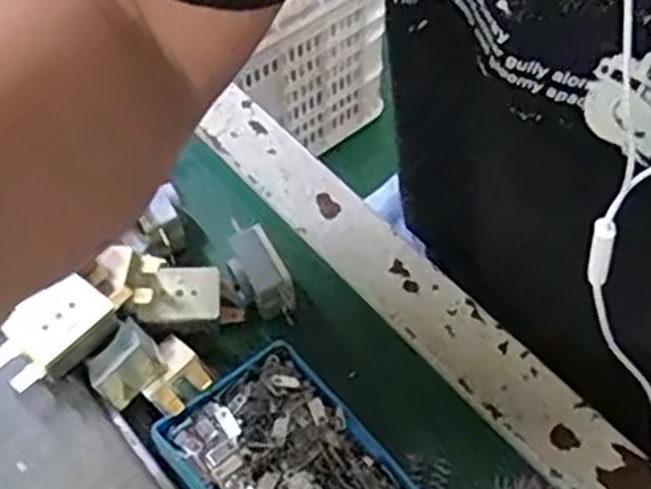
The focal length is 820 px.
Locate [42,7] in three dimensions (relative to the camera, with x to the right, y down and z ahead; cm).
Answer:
(-8.4, -7.1, 24.7)

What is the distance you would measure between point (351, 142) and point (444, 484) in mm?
1051

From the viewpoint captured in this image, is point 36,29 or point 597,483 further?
point 597,483

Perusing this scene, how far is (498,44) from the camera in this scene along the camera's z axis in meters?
0.29

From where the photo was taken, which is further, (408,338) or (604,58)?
(408,338)

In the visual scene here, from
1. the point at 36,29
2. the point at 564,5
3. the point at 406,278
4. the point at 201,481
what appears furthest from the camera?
the point at 406,278

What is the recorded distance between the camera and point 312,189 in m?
0.44

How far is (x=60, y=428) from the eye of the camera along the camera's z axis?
33.5cm

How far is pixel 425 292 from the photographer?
400 millimetres

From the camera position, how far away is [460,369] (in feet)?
1.24

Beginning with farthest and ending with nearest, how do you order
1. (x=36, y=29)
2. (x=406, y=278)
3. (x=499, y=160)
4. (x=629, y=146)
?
(x=406, y=278), (x=499, y=160), (x=629, y=146), (x=36, y=29)

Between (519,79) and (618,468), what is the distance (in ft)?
0.57

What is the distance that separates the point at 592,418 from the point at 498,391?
4.2 centimetres

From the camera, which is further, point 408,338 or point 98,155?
point 408,338

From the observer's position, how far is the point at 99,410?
33.8cm

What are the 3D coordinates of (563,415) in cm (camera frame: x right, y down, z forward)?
(10.5, 7.6, 36.1)

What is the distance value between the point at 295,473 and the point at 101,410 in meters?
0.08

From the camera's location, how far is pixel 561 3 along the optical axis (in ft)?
0.87

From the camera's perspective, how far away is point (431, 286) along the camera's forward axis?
15.80 inches

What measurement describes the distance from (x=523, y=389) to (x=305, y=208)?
146mm

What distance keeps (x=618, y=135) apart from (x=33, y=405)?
25.2 cm

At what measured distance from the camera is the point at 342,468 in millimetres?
336

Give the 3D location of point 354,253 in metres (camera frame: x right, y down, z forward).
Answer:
(0.015, 0.004, 0.415)
